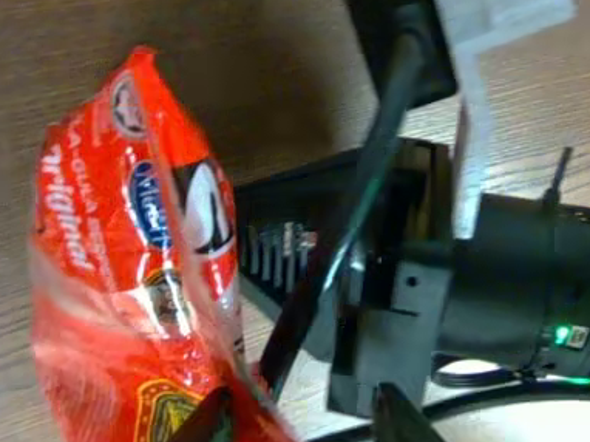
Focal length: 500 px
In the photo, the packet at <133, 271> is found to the left of the gripper.
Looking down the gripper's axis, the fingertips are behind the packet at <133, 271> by 0.021 m.
